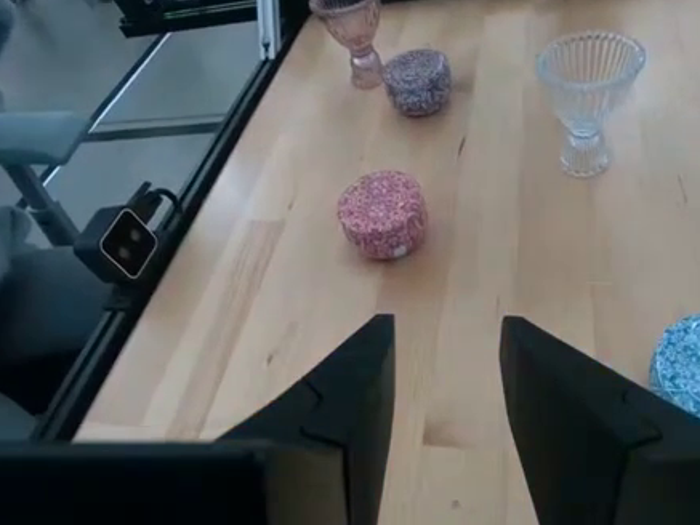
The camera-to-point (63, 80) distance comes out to 274.1 cm.
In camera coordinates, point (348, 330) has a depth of 35.2 cm.
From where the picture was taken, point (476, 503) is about 26.2 cm away.
